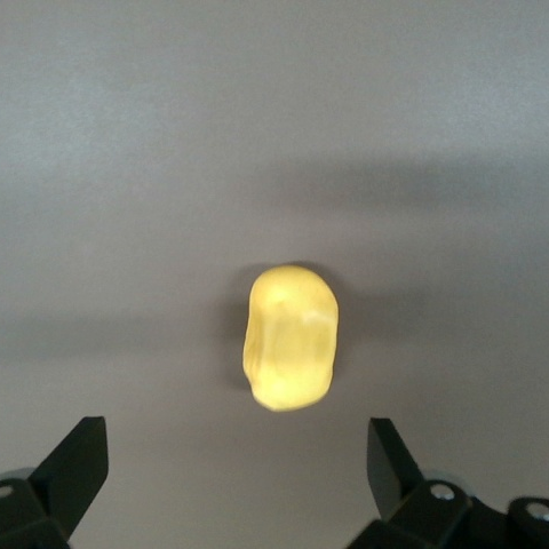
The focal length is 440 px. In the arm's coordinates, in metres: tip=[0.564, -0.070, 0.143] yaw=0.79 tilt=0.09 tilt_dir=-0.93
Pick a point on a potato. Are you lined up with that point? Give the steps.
Potato: at (291, 337)
Where the gripper would land: (249, 361)
Gap right in the image ≈ 0.023 m
Gap up in the image ≈ 0.016 m
Image right, in the arm's axes = (cos(yaw), sin(yaw)) = (cos(0.79), sin(0.79)) = (0.704, 0.710)
Image up, in the arm's axes = (-sin(yaw), cos(yaw)) = (-0.710, 0.704)
Move = gap right * image right + gap up * image up = 0.023 * (0.704, 0.710) + 0.016 * (-0.710, 0.704) = (0.005, 0.028) m
Goal = tip + move = (0.564, -0.070) + (0.005, 0.028) = (0.569, -0.042) m
Length of the move = sqrt(0.005^2 + 0.028^2) = 0.028 m
Lined up (within 0.02 m)? 0.028 >= 0.02, so no
